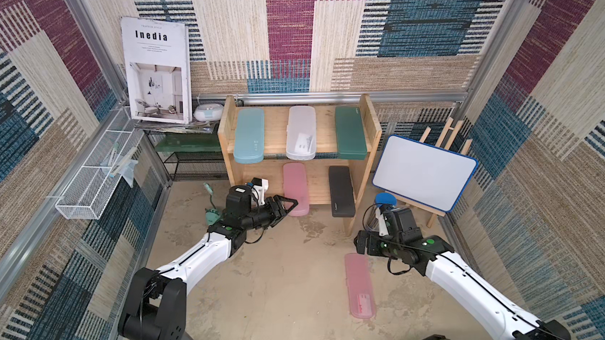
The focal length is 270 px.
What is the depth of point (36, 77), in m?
0.624
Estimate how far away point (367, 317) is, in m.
0.848
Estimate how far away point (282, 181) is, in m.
0.903
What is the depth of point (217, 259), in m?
0.598
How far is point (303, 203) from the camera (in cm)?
84.0
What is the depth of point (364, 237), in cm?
76.2
